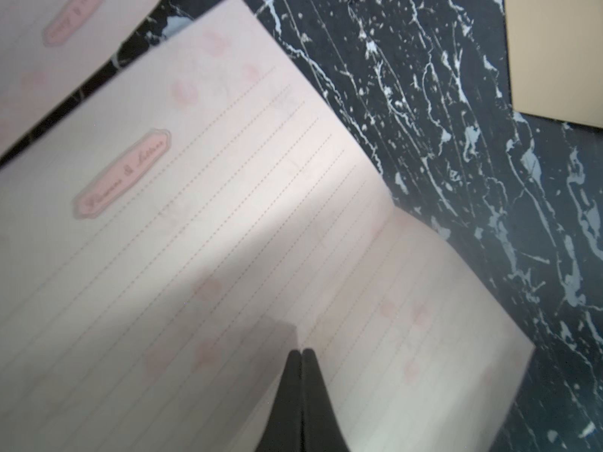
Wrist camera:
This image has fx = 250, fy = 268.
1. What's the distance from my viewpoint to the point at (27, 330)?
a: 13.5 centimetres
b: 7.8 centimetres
b
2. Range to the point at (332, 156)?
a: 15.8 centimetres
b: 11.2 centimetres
b
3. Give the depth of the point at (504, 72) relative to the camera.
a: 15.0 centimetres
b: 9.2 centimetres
a
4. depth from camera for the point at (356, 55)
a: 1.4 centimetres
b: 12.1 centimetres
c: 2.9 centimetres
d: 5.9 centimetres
b
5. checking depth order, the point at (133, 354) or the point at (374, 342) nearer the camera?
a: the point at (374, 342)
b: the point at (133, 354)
b
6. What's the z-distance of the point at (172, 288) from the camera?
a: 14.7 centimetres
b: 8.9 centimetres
b
